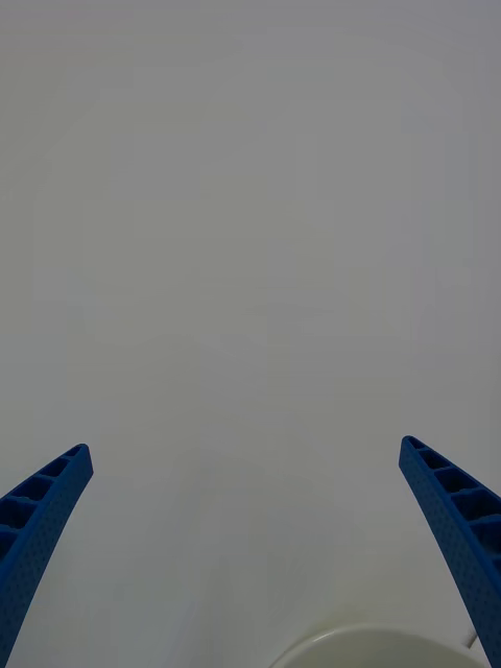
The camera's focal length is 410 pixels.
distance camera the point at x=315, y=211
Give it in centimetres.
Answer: 35.1 centimetres
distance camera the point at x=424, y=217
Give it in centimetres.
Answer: 38.7 centimetres
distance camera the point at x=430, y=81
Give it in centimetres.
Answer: 40.6 centimetres
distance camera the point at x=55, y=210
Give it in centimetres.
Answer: 28.5 centimetres
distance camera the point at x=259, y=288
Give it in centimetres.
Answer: 32.5 centimetres
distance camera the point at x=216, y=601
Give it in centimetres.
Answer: 27.6 centimetres
